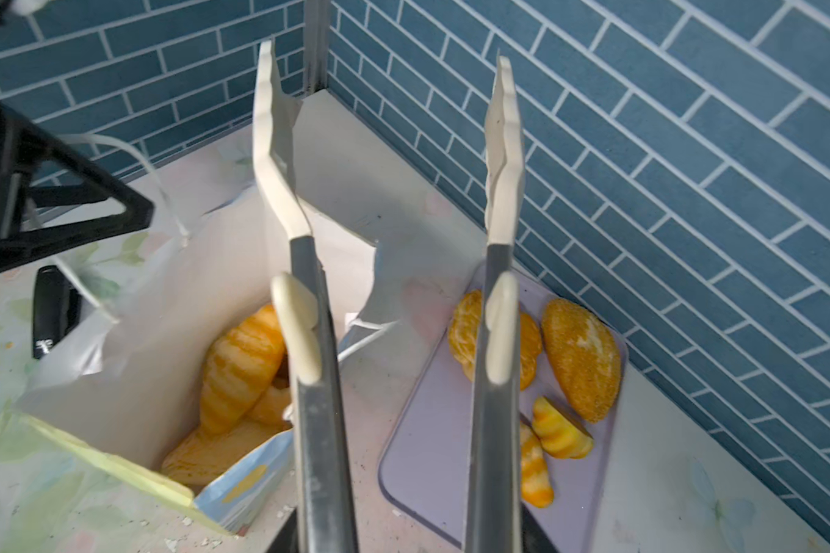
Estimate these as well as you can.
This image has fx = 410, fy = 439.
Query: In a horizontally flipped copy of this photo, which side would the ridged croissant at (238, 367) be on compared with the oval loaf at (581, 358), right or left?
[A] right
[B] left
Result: [A]
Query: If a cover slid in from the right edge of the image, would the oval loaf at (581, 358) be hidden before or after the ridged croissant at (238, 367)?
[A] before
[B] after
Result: [A]
